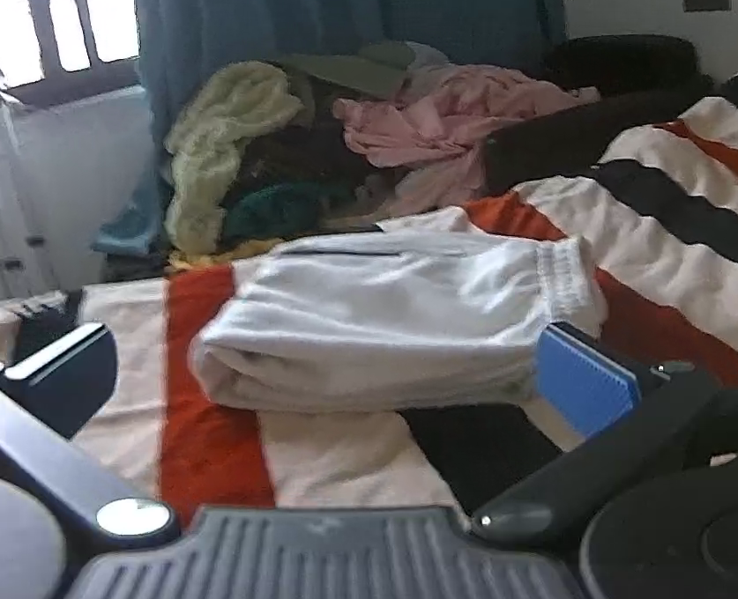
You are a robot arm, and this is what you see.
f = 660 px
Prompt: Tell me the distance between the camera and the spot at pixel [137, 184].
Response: 176 centimetres

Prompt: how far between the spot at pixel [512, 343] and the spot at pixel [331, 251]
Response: 26 centimetres

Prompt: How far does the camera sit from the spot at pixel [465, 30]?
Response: 193 centimetres

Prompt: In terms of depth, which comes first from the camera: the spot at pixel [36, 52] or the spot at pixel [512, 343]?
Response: The spot at pixel [512, 343]

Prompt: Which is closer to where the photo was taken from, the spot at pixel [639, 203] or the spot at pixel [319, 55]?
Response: The spot at pixel [639, 203]

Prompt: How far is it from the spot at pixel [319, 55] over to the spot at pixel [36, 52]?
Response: 89 centimetres

